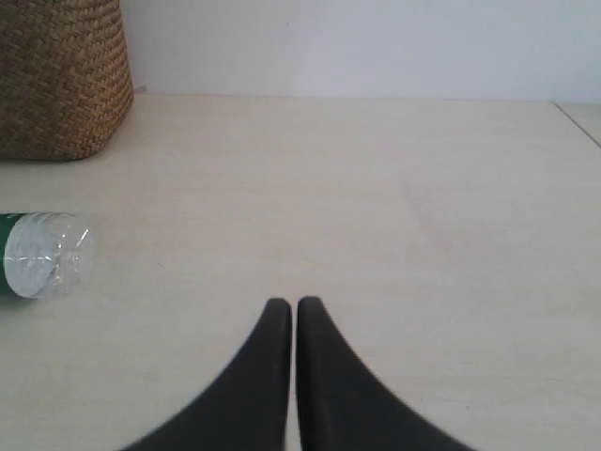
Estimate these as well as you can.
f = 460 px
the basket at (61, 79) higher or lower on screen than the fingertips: higher
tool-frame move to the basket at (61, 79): 226 mm to the left, 29 mm up, 369 mm forward
